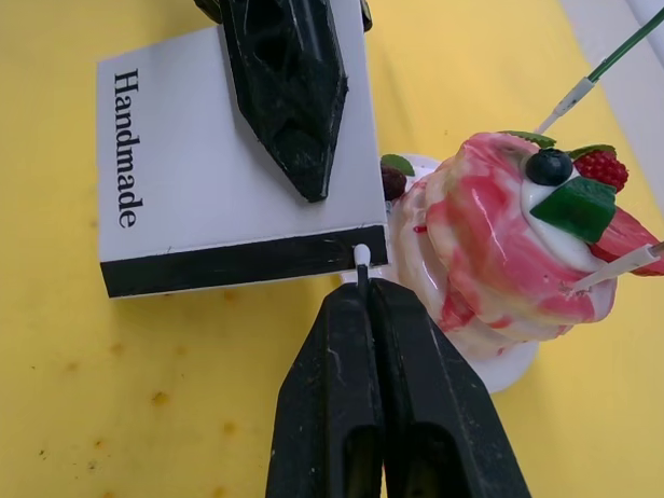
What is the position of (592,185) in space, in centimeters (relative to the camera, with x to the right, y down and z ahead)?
(9.0, -2.2, 14.5)

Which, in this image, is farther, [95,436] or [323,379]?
[95,436]

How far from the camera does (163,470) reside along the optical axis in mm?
138

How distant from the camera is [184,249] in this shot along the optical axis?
4.85 inches

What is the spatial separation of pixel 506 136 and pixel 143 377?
0.168m

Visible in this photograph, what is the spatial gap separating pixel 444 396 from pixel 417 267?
11.6 cm

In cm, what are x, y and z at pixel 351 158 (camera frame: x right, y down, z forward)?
(0.6, -2.4, 11.5)

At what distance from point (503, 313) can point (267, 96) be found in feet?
0.371

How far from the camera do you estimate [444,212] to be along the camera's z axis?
16.7 centimetres

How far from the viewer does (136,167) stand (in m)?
0.129

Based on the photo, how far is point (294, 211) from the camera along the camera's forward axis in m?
0.116

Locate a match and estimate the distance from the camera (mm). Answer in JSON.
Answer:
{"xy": [362, 262], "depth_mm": 111}

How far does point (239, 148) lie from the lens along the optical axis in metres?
0.121

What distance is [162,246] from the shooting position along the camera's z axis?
12.4 centimetres

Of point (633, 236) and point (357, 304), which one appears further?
point (633, 236)

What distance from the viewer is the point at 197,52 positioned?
0.415 ft

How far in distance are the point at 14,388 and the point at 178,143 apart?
3.56 inches

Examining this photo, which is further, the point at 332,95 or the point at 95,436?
the point at 95,436
